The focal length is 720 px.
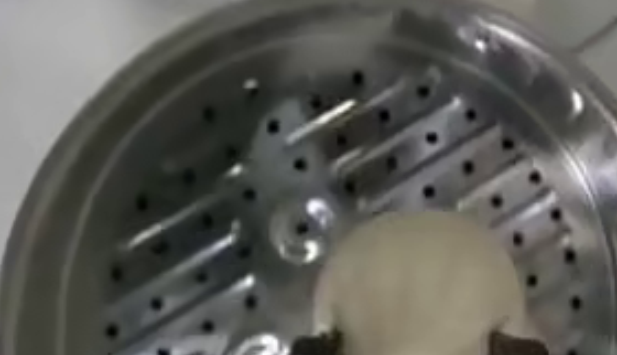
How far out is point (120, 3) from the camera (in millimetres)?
524

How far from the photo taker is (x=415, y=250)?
0.233m

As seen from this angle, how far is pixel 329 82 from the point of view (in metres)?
0.372

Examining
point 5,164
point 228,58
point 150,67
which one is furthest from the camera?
point 5,164

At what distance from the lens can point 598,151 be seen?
33.4 cm

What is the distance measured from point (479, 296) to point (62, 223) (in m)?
0.199

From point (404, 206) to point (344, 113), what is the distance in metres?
0.057

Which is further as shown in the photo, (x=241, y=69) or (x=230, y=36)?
(x=241, y=69)

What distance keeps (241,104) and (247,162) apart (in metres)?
0.029

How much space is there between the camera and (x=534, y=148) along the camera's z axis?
374mm

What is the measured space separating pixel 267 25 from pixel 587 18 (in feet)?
1.040

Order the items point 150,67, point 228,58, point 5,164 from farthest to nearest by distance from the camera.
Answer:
1. point 5,164
2. point 228,58
3. point 150,67

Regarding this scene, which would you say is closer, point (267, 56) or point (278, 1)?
point (278, 1)

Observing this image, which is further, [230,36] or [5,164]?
[5,164]

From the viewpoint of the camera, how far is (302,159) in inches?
14.58

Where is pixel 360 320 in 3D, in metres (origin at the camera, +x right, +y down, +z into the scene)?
(0.017, 0.046, 0.231)

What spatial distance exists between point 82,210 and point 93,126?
0.068 metres

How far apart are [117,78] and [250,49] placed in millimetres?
79

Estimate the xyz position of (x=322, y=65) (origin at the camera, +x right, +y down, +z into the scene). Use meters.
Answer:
(0.008, -0.057, 0.371)

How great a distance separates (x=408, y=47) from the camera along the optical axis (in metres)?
0.369

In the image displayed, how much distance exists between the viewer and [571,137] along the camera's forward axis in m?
0.350

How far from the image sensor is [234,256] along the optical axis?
366 mm

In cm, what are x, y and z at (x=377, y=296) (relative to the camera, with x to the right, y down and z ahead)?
(2.3, 3.8, 23.1)
